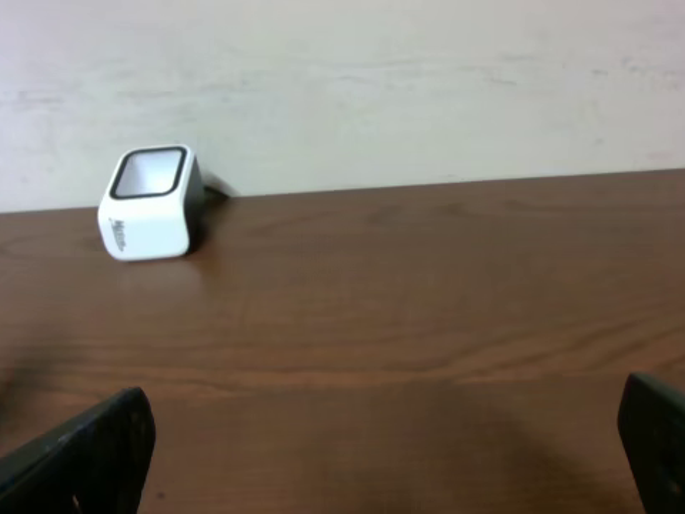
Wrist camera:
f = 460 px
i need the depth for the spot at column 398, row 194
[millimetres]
About 579mm.
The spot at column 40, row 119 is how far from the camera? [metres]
About 0.588m.
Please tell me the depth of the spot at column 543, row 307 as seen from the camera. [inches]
About 14.3in.
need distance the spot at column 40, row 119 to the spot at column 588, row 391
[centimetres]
About 65.8cm.
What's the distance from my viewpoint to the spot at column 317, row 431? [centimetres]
About 28.8cm.
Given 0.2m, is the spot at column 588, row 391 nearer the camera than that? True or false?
False.
